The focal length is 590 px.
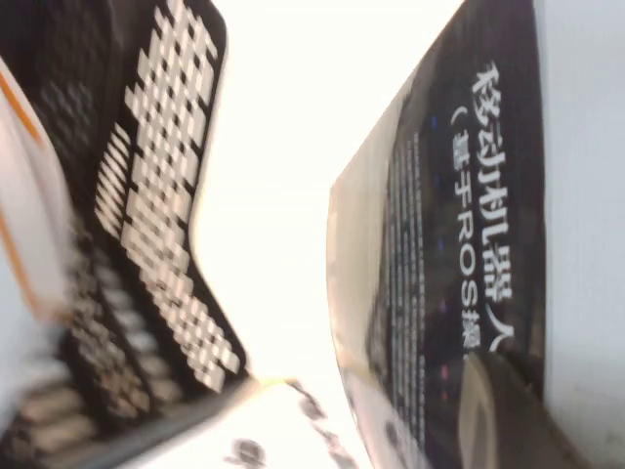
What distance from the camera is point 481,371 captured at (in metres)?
0.100

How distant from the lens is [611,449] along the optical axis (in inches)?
3.95

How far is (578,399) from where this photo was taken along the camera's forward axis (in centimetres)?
10.8

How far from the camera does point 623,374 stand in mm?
98
